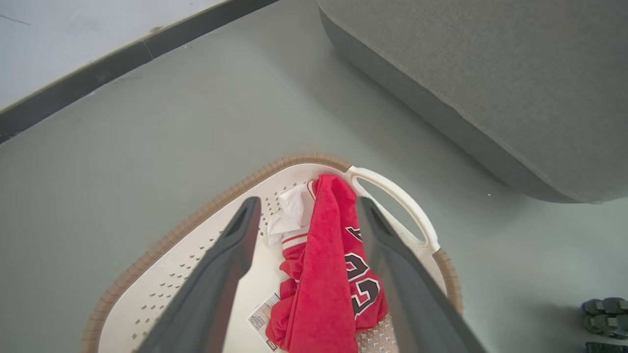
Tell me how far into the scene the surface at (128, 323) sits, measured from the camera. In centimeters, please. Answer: 21.7 centimeters.
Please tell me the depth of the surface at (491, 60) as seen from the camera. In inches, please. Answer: 11.4 inches.
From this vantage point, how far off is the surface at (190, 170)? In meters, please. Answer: 0.423 meters.
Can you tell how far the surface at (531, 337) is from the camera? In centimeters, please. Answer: 36.1 centimeters.
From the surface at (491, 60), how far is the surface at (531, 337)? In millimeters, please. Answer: 432 millimeters.
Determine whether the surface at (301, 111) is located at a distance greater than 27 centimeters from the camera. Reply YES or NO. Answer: YES.
